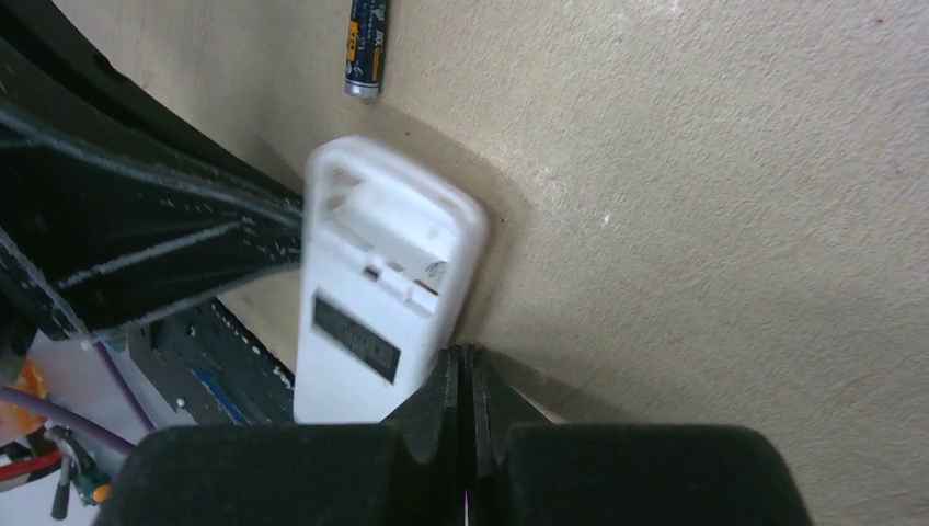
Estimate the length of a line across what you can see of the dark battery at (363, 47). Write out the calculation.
True size: about 1.0 cm
Edges: (347, 47), (384, 49)
Size in the image = sqrt((384 - 347)^2 + (49 - 47)^2) = 37 px
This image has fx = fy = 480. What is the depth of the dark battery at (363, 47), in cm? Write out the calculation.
Distance from the camera = focal length * true size / size in the image = 480 * 1.0 / 37 = 13.0 cm
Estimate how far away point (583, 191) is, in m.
0.12
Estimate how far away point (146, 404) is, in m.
0.37
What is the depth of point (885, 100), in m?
0.08
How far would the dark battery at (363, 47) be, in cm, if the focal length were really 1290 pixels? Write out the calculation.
Distance from the camera = focal length * true size / size in the image = 1290 * 1.0 / 37 = 34.9 cm
